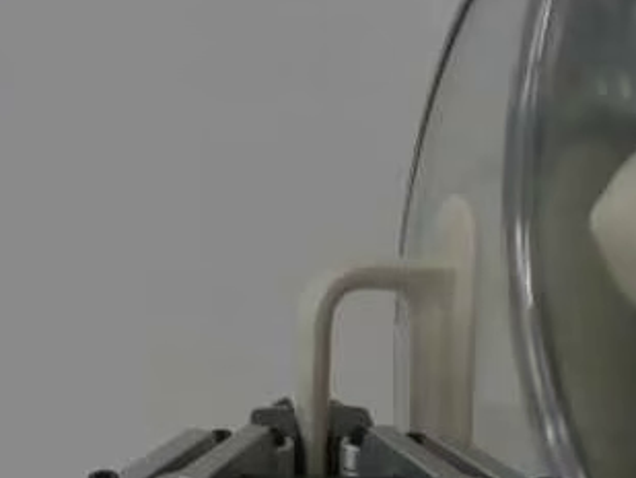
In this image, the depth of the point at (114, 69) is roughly 45.8 centimeters.
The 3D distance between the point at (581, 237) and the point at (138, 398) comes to 30.3 centimeters.
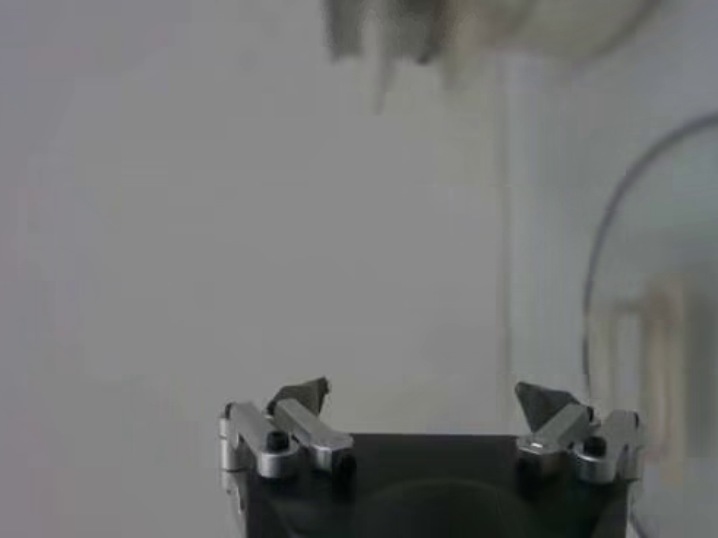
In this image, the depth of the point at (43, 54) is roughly 63.4 centimeters.
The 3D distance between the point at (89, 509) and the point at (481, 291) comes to 59.8 centimeters.
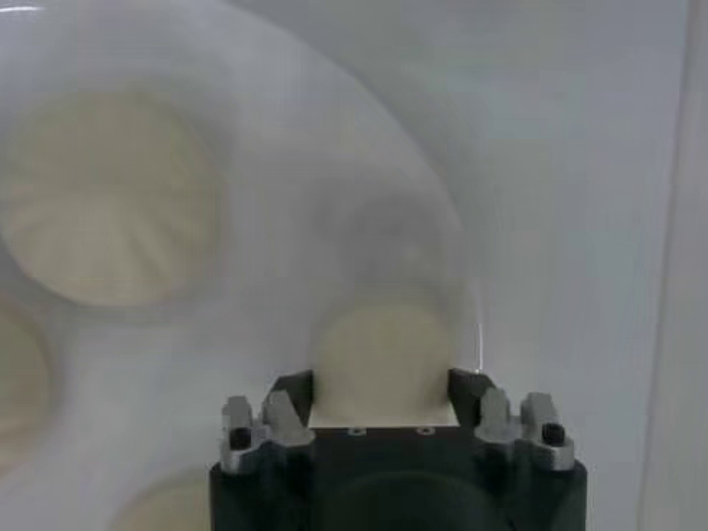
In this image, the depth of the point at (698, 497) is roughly 35.5 centimeters.
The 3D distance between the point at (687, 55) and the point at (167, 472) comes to 40.6 centimeters.
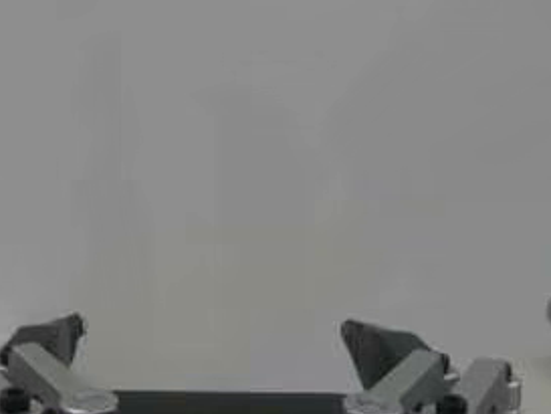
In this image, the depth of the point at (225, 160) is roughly 68.3 centimeters.
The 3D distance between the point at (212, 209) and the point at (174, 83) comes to 13.7 centimeters.
